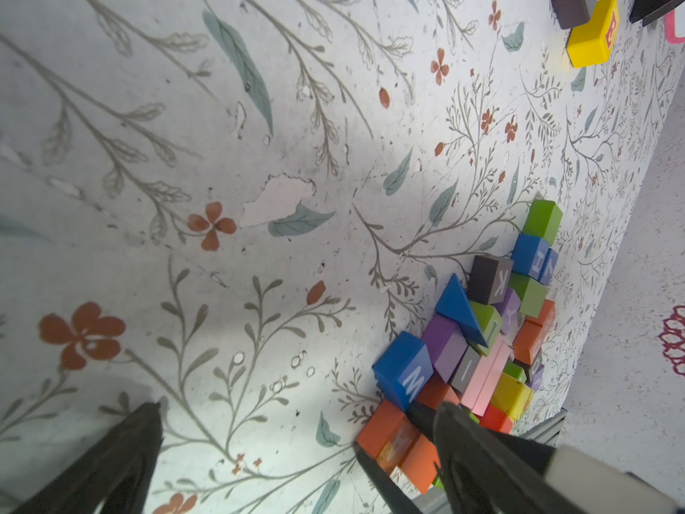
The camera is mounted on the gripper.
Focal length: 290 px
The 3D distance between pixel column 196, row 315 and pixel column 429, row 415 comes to 141 millimeters.
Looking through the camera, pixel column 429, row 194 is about 175 millimeters away.
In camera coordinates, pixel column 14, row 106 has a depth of 59 millimeters.
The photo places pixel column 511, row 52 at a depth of 200 millimeters.
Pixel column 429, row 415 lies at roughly 171 millimeters from the camera.
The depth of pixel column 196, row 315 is 97 millimeters.
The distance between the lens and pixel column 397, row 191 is 155 millimeters.
